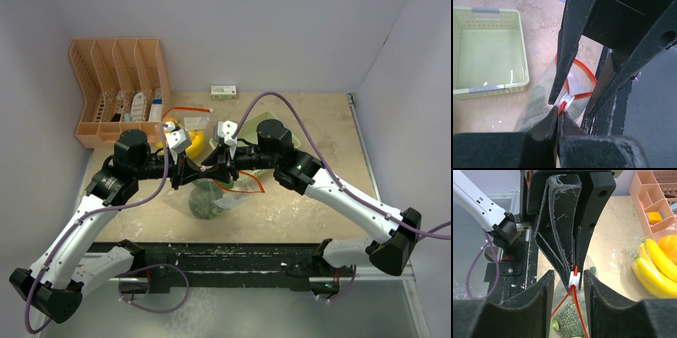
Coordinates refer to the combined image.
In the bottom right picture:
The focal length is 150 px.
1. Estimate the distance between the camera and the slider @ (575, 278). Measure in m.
Close to 0.144 meters.
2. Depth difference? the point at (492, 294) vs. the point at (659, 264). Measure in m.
My estimate is 0.073 meters.
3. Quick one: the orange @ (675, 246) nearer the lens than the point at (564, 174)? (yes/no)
no
